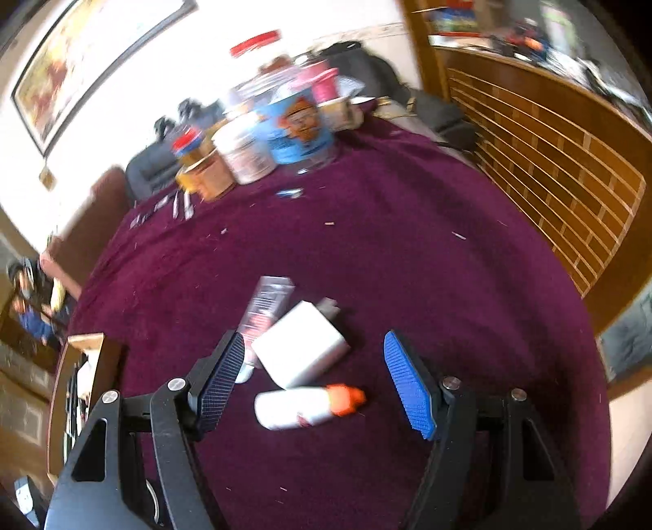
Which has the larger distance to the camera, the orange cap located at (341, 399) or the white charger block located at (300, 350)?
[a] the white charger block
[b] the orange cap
a
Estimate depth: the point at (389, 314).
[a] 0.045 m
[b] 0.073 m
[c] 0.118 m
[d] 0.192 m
d
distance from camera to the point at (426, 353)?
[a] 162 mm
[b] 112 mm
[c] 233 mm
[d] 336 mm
a
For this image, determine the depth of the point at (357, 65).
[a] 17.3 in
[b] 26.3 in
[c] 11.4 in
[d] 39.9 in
d
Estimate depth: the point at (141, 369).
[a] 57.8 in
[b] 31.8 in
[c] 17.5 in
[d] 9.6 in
d
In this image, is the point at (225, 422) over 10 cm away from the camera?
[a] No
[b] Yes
b
